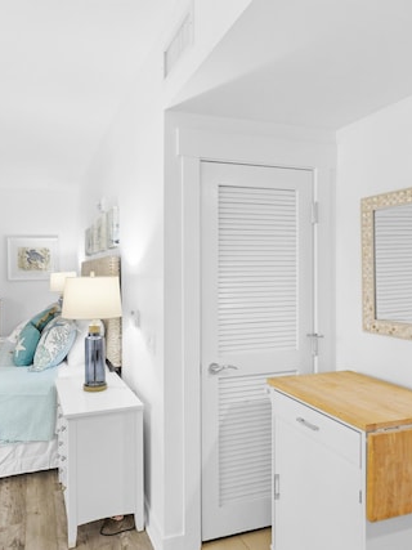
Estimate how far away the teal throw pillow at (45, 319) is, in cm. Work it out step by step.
Edges: (58, 302), (34, 327)
True size ≈ 28.9 cm
Size in the image = √((58 - 34)² + (327 - 302)²) = 35 px
Focal length ≈ 400 px
Depth = focal length · true size / size in the image = 400 · 28.9 / 35 = 330.3 cm
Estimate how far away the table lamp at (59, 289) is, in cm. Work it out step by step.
Edges: (75, 272), (57, 304)
True size ≈ 42.4 cm
Size in the image = √((75 - 57)² + (304 - 272)²) = 37 px
Depth = focal length · true size / size in the image = 400 · 42.4 / 37 = 458.4 cm
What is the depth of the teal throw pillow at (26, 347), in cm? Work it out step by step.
Edges: (30, 322), (16, 366)
True size ≈ 35.6 cm
Size in the image = √((30 - 16)² + (366 - 322)²) = 46 px
Depth = focal length · true size / size in the image = 400 · 35.6 / 46 = 309.6 cm
